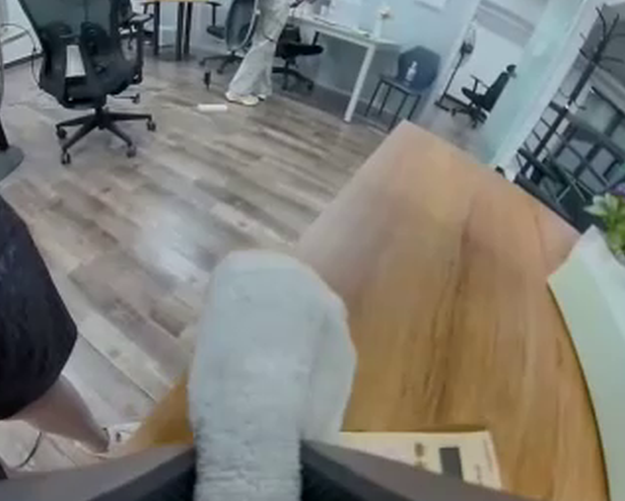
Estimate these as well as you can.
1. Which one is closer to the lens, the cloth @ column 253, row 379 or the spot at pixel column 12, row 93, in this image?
The cloth @ column 253, row 379.
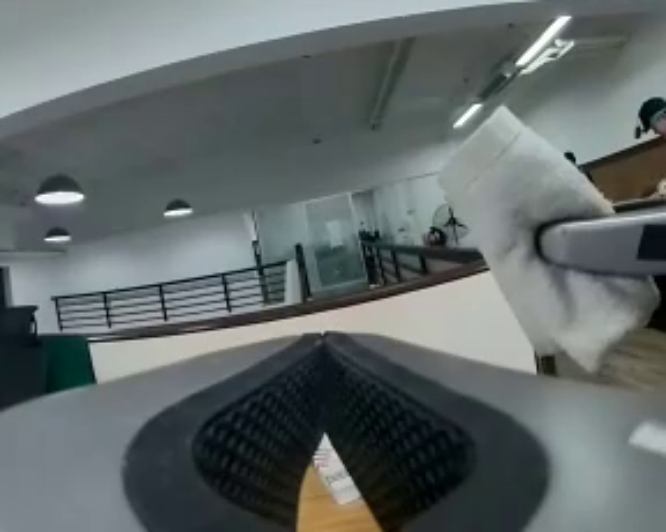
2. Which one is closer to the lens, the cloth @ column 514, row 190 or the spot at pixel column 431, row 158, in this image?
The cloth @ column 514, row 190.
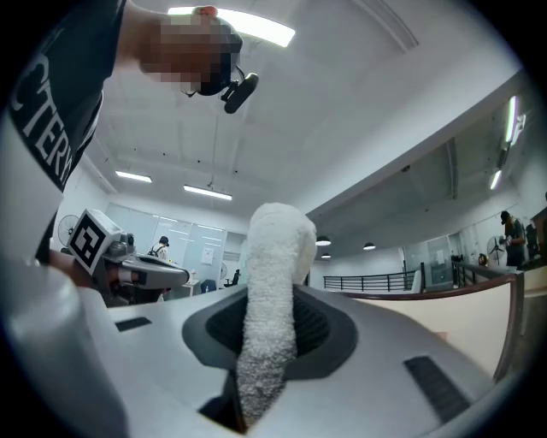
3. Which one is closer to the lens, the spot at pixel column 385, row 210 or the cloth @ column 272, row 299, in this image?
The cloth @ column 272, row 299.
